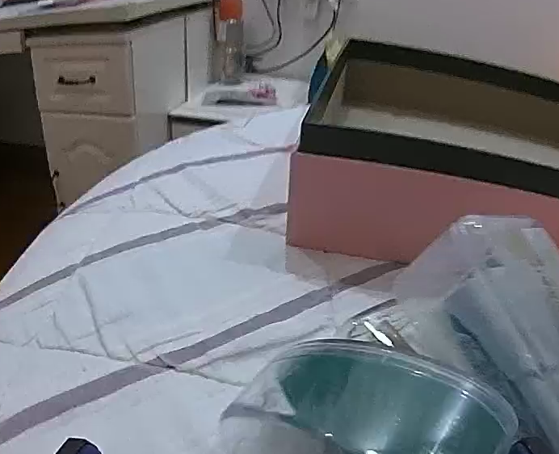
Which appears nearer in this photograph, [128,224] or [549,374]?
[549,374]

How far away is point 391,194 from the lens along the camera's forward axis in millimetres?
207

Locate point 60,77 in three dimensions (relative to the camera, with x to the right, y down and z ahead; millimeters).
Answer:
(-517, -368, 1069)

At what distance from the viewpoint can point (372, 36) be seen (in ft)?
4.380

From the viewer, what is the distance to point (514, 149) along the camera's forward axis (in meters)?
0.358

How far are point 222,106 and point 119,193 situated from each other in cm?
102.3

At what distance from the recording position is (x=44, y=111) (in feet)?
3.706

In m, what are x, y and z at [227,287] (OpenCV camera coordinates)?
(-0.021, 0.024, 0.197)

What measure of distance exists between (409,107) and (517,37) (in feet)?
3.417

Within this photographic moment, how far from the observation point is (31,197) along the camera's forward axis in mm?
1695

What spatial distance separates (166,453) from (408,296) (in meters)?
0.086

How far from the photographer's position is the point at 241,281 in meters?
0.200

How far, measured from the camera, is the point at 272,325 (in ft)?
0.588

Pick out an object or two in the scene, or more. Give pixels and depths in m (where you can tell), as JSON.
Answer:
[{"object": "striped bedspread", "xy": [118, 303], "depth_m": 0.183}, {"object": "pink box", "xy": [473, 206]}]

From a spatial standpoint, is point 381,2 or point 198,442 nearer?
point 198,442

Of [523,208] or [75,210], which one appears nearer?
[523,208]

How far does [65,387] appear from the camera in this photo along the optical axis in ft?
0.480

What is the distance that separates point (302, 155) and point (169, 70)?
1076 millimetres
